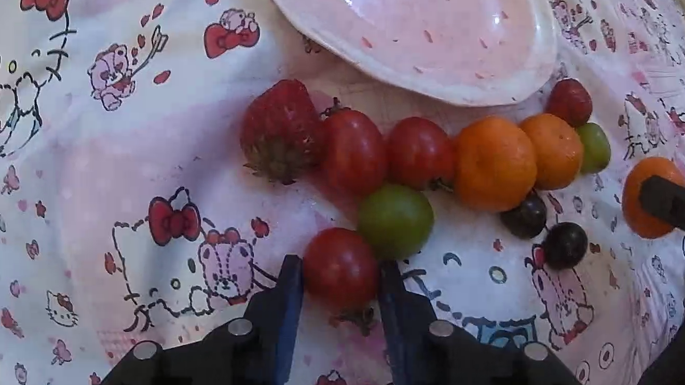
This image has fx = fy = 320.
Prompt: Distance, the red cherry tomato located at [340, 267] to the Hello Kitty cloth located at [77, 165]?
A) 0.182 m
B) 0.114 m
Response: B

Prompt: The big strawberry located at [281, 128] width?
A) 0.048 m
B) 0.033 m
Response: B

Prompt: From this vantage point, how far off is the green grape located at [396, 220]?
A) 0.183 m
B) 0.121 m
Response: B

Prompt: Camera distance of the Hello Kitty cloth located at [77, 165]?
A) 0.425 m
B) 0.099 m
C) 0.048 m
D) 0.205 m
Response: B

